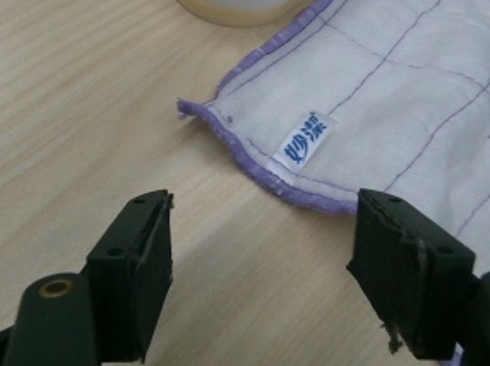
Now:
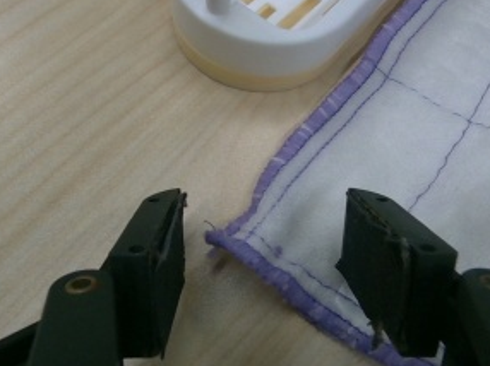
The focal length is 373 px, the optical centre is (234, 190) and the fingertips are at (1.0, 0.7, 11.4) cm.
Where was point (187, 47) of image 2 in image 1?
out of view
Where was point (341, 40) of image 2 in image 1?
out of view
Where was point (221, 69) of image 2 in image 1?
[200, 4]
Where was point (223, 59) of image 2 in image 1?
out of view
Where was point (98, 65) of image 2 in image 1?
out of view
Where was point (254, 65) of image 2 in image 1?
[226, 0]
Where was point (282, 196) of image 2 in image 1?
[237, 89]
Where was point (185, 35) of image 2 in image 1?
out of view
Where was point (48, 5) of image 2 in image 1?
out of view
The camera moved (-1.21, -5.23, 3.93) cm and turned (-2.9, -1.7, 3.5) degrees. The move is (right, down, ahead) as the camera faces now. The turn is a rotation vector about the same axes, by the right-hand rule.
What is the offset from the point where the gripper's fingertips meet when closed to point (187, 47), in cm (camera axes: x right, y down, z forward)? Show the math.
In image 1: out of view, so can't triangulate
Depth by eye ≈ 13.1 cm
Right of the camera = (x - centre x) * depth / focal length = (187 - 234) * 13.1 / 373 = -1.7 cm
Down from the camera = (y - centre y) * depth / focal length = (47 - 190) * 13.1 / 373 = -5.0 cm
Offset = (right, down, depth) - fingertips = (-1.7, -5.0, 13.1) - (1.0, 0.7, 11.4) = (-2.7, -5.7, 1.7) cm
If I closed now, would that point be between the fingertips? no
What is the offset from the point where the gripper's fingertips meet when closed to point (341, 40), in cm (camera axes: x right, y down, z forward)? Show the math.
In image 1: out of view, so can't triangulate
Depth by eye ≈ 12.8 cm
Right of the camera = (x - centre x) * depth / focal length = (341 - 234) * 12.8 / 373 = 3.7 cm
Down from the camera = (y - centre y) * depth / focal length = (40 - 190) * 12.8 / 373 = -5.1 cm
Offset = (right, down, depth) - fingertips = (3.7, -5.1, 12.8) - (1.0, 0.7, 11.4) = (2.7, -5.8, 1.4) cm
If I closed now, would that point be between the fingertips? no
